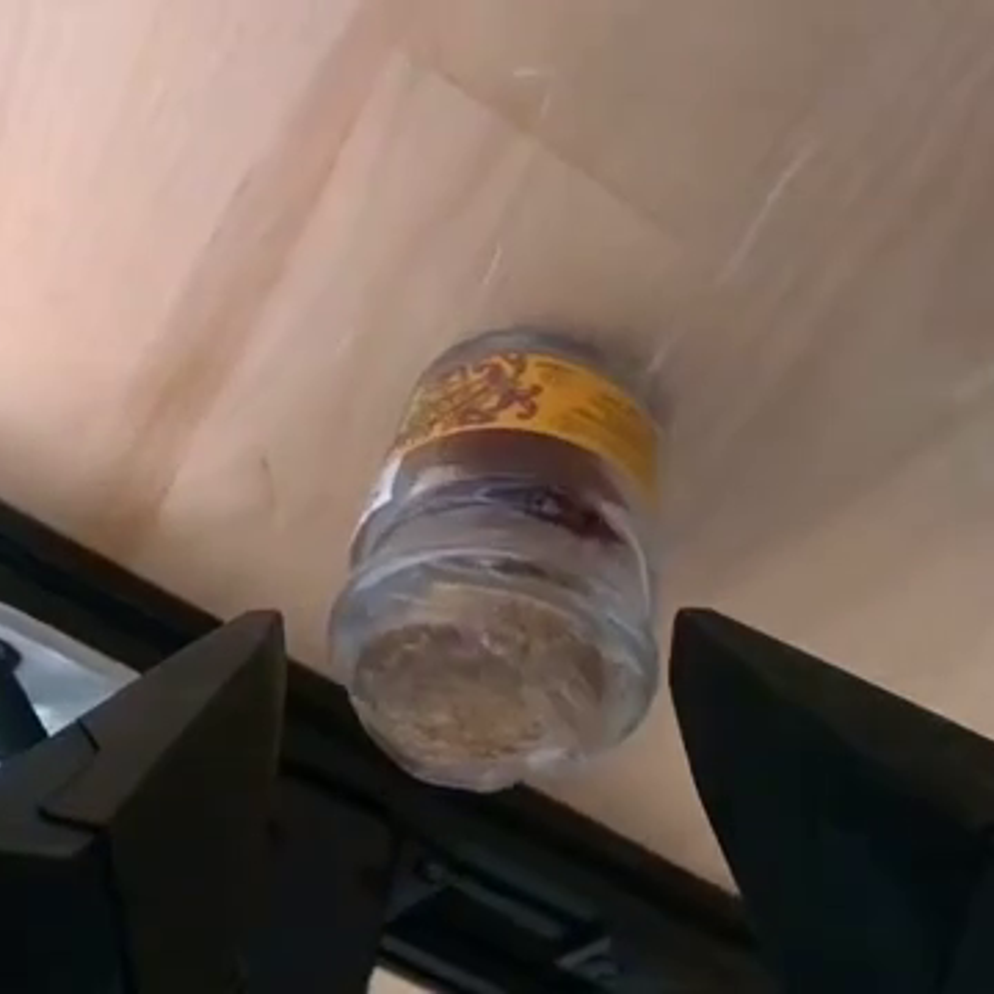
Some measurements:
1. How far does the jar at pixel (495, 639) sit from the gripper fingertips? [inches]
0.5 in
